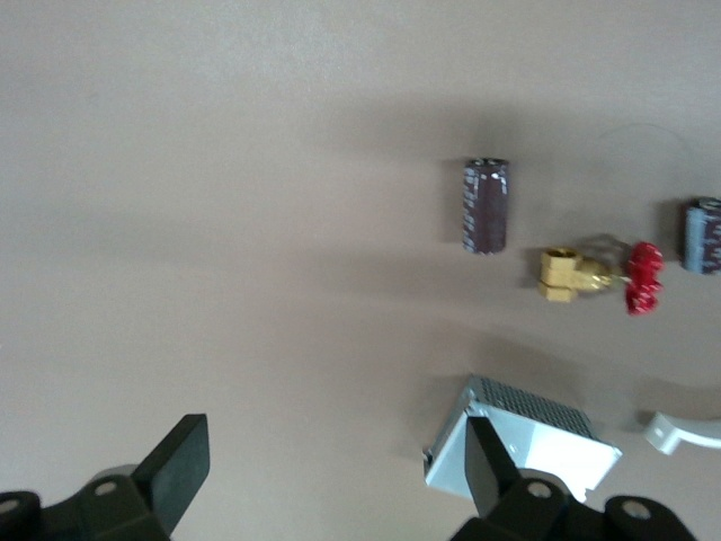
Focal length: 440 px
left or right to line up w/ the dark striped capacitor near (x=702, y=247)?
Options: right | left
right
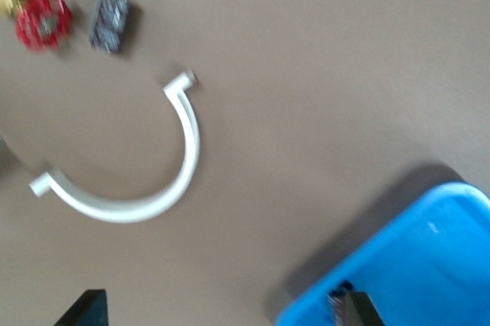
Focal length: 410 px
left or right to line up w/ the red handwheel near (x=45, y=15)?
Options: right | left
left
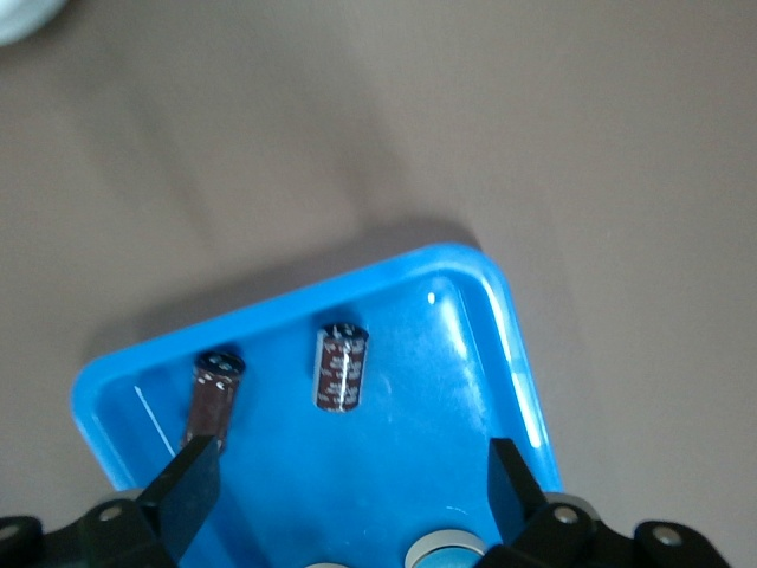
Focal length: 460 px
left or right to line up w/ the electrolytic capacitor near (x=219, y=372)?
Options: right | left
left
